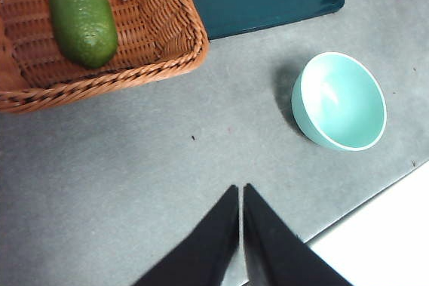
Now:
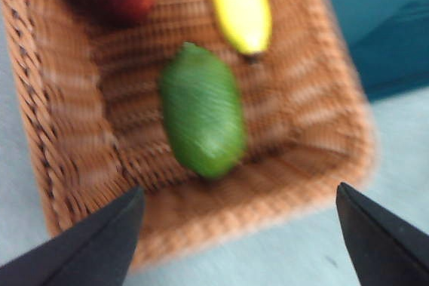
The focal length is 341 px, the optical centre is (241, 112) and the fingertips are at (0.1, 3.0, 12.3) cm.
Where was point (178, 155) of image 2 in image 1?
[65, 51]
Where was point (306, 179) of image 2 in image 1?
[161, 62]
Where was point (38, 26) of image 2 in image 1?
out of view
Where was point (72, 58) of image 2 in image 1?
out of view
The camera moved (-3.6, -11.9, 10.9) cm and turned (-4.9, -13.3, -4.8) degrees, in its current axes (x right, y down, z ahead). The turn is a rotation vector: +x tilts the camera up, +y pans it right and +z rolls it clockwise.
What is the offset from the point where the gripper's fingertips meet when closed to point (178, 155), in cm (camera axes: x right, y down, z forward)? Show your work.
In image 1: (65, 51)
Lens distortion: small
Without the rotation = (65, 51) rotated by (4.9, 13.3, 4.8) degrees = (160, 16)
Parallax in y = 16 − 155 = -139 px
Pixels from centre = 16 − 112 = -96 px
Depth = (focal length × move down − pixels from centre × move ahead) / parallax = (341 × (-11.9) − (-96) × 10.9) / (-139) = (-4057.9 − (-1046.4)) / (-139) = -3011.5 / (-139) = 21.7 cm
Right of the camera = (x − centre x) × depth / focal length = (178 − 241) × 21.7 / 341 = -4.0 cm
Down from the camera = (y − centre y) × depth / focal length = (155 − 112) × 21.7 / 341 = 2.7 cm
Offset = (right, down, depth) − fingertips = (-4.0, 2.7, 21.7) − (0.1, 3.0, 12.3) = (-4.1, -0.3, 9.4) cm
Would closing now pinch that exact spot? no
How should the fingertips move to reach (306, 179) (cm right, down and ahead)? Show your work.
In image 1: (161, 62)
Lens distortion: small
Without the rotation = (161, 62) rotated by (4.9, 13.3, 4.8) degrees = (246, 30)
Parallax in y = 30 − 179 = -149 px
Pixels from centre = 30 − 112 = -82 px
Depth = (focal length × move down − pixels from centre × move ahead) / parallax = (341 × (-11.9) − (-82) × 10.9) / (-149) = (-4057.9 − (-893.8)) / (-149) = -3164.1 / (-149) = 21.2 cm
Right of the camera = (x − centre x) × depth / focal length = (306 − 241) × 21.2 / 341 = 4.0 cm
Down from the camera = (y − centre y) × depth / focal length = (179 − 112) × 21.2 / 341 = 4.2 cm
Offset = (right, down, depth) − fingertips = (4.0, 4.2, 21.2) − (0.1, 3.0, 12.3) = (3.9, 1.2, 8.9) cm
Would closing now pinch that exact spot? no
